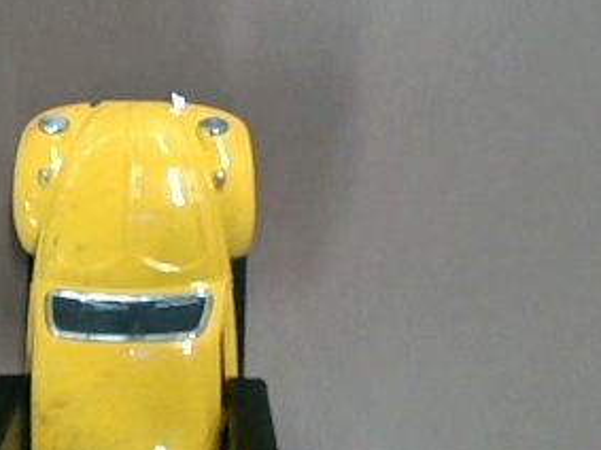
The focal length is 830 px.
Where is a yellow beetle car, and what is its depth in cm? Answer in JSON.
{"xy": [132, 192], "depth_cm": 14.9}
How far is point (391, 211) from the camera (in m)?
0.181
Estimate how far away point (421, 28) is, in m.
0.179
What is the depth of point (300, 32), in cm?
17.8
